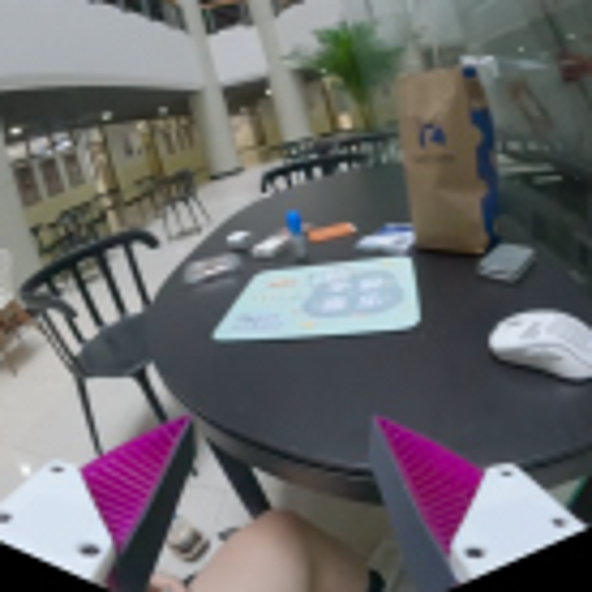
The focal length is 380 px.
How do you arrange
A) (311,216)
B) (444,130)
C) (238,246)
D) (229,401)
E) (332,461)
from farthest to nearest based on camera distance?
(311,216) > (238,246) > (444,130) > (229,401) > (332,461)

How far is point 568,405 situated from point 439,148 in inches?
15.62

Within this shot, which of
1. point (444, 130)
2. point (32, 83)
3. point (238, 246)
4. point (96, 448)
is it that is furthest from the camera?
point (32, 83)

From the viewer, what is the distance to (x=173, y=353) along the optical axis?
47.2 centimetres

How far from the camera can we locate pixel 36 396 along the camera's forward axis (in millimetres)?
1895

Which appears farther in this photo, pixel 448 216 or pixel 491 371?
pixel 448 216

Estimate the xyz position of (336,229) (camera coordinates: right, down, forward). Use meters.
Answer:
(0.088, -0.142, 0.791)

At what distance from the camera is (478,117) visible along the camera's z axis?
17.48 inches

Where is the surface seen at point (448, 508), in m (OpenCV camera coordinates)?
(0.043, 0.060, 0.087)

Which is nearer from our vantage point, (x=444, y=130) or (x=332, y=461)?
(x=332, y=461)

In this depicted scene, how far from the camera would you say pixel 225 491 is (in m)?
1.152

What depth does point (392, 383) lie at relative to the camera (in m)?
0.333

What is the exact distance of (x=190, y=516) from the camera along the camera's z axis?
1.065m

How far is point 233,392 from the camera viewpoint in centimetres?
37.4

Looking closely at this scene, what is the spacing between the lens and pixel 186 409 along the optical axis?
1.228ft

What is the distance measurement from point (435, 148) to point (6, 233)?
381.4 cm

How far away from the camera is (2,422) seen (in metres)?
1.666

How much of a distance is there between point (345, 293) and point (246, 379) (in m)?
0.200

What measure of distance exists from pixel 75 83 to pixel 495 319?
17.466 ft

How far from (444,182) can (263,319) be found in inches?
13.08

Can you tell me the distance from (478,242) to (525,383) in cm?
30.0

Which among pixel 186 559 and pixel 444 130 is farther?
pixel 186 559

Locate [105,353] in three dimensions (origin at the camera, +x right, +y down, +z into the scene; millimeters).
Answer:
(-648, 201, 1155)
